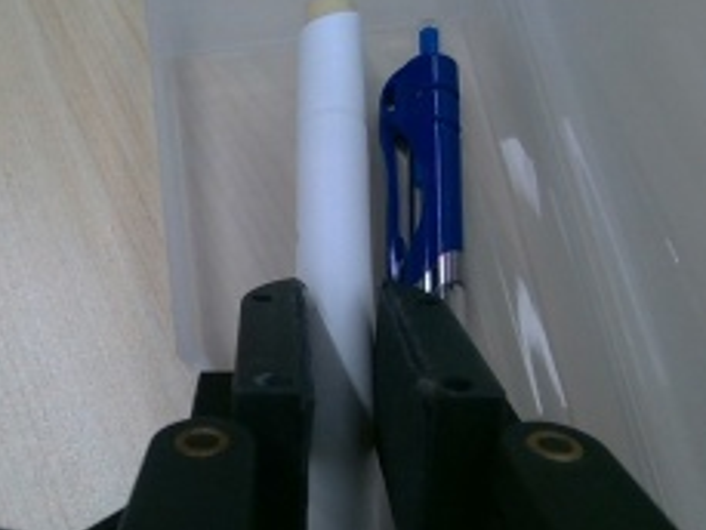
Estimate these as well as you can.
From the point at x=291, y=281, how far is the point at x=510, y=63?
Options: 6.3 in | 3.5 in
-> 3.5 in
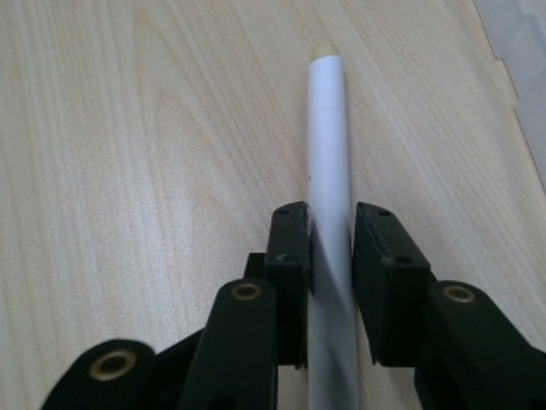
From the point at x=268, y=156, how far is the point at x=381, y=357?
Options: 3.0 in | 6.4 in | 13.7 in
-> 3.0 in
